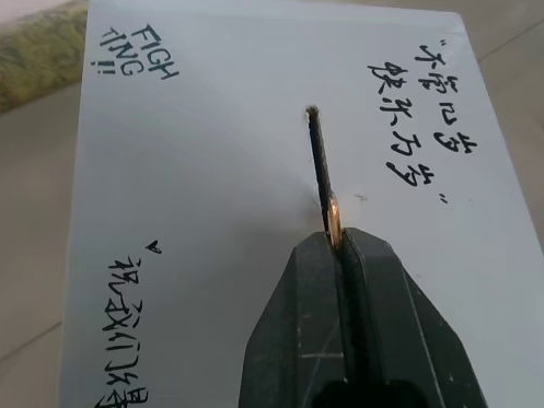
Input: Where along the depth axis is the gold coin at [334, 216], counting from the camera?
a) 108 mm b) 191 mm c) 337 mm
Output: a) 108 mm
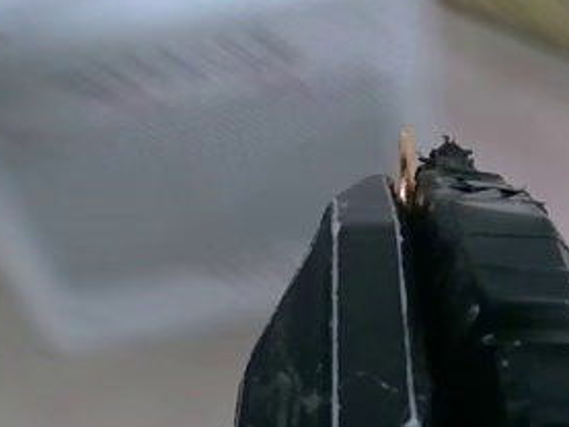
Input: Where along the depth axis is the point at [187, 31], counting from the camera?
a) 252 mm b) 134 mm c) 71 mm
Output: a) 252 mm
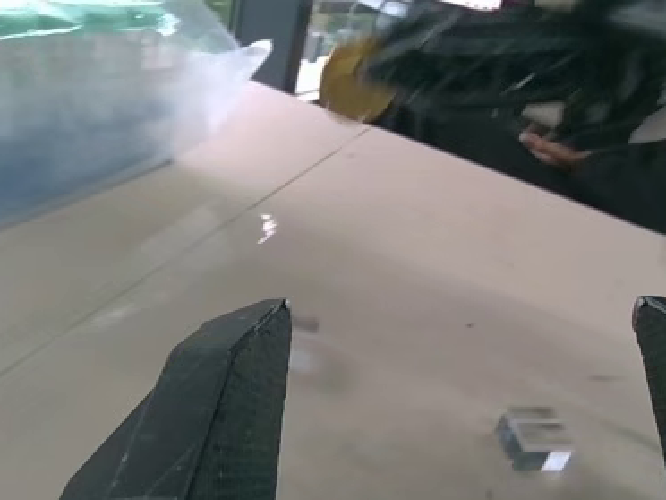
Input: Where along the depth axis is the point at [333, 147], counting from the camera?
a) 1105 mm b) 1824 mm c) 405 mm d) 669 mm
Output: d) 669 mm
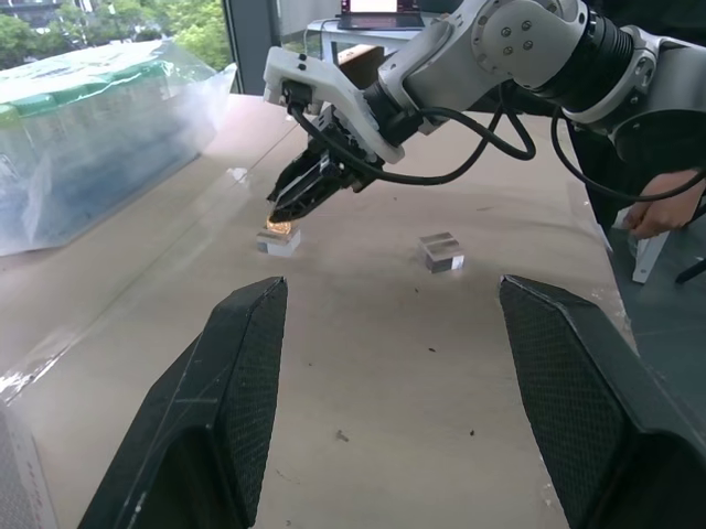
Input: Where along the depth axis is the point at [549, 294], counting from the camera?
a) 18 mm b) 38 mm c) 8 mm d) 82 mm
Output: d) 82 mm
